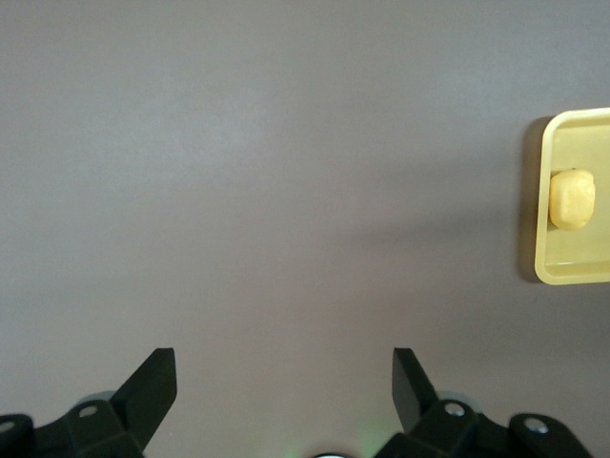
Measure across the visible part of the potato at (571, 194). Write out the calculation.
True span: about 8.9 cm
Endpoints: (571, 169), (571, 229)
Apparent span = 229 - 169 = 60 px
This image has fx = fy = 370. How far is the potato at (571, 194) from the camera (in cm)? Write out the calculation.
Depth = focal length * true span / apparent span = 370 * 8.9 / 60 = 54.9 cm
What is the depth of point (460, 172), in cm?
55.7
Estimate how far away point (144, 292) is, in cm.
62.2
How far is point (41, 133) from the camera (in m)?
0.575
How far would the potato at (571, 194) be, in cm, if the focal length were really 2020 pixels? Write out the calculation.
Depth = focal length * true span / apparent span = 2020 * 8.9 / 60 = 299.6 cm
